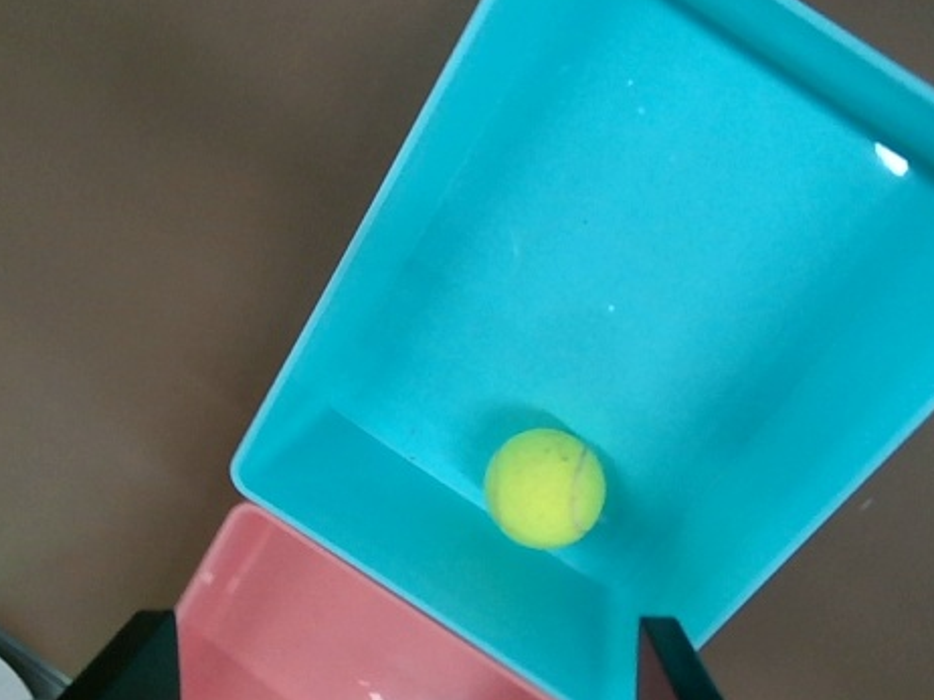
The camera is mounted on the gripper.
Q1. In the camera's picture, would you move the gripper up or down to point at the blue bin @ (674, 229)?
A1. Up

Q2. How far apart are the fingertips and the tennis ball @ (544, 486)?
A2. 25.5 centimeters

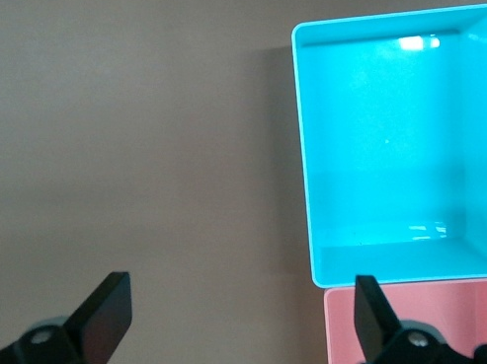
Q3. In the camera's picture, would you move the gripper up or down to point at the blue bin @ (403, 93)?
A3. Up

